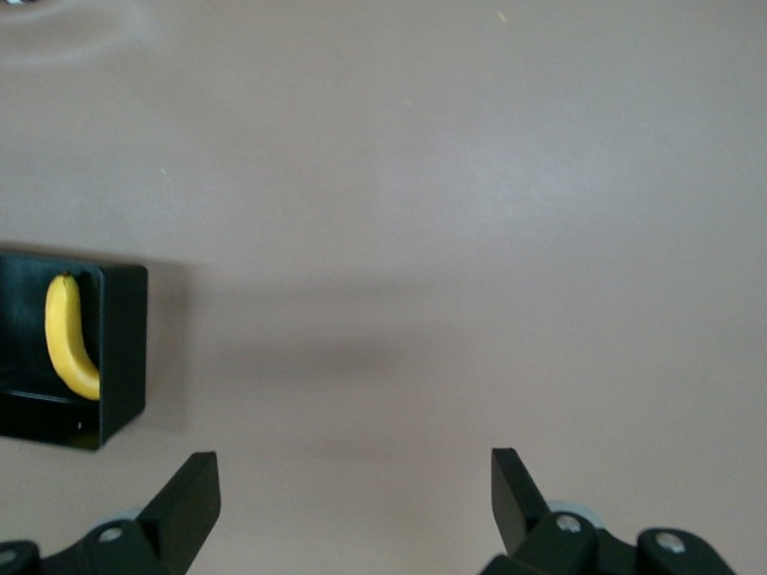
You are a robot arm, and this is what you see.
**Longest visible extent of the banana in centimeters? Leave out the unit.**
16.4

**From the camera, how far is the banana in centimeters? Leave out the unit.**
62.0

